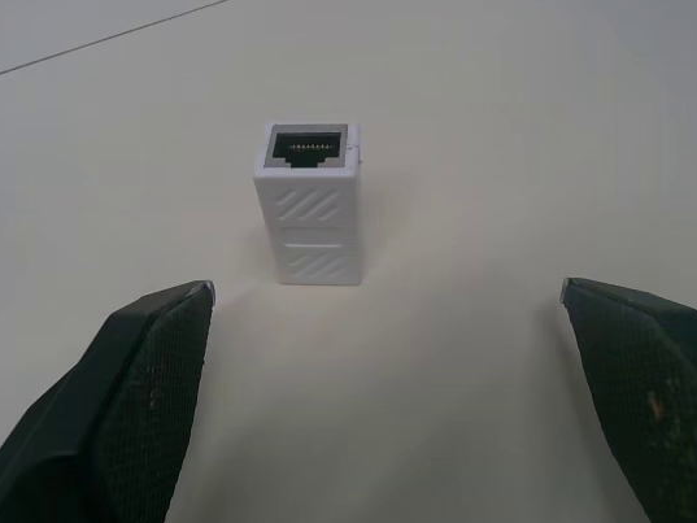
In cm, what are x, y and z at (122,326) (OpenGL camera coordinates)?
(-3.2, -0.9, -7.3)

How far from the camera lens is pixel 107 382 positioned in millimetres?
63

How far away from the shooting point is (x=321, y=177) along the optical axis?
0.11 meters

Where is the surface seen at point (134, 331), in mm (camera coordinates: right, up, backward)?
(-30, -10, -71)

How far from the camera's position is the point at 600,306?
88 mm

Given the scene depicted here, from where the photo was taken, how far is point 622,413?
0.08 m

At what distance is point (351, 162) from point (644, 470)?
76 mm

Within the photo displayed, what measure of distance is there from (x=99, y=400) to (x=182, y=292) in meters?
0.03

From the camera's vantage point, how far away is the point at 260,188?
0.11 m

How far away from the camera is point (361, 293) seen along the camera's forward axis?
0.14m

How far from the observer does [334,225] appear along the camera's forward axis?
0.396 feet

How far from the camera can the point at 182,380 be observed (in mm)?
82

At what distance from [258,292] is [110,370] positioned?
7.4cm

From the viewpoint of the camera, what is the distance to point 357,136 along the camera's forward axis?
0.12 m

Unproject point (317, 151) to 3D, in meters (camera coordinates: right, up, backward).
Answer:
(-0.007, 0.025, -0.114)
